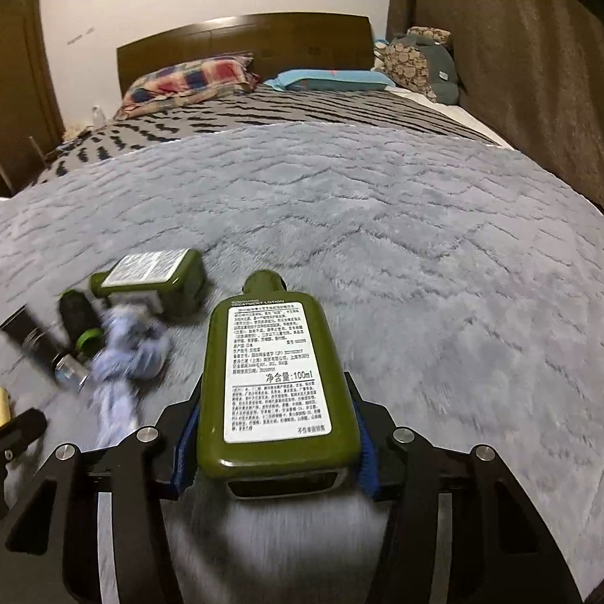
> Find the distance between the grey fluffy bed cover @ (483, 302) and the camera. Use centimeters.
The depth is 14.8cm.
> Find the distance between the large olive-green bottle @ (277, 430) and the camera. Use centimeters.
The depth is 7.6cm.
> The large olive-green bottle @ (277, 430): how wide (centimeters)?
roughly 4.5cm
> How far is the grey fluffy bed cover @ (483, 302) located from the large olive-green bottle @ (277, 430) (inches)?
I get 6.1in.
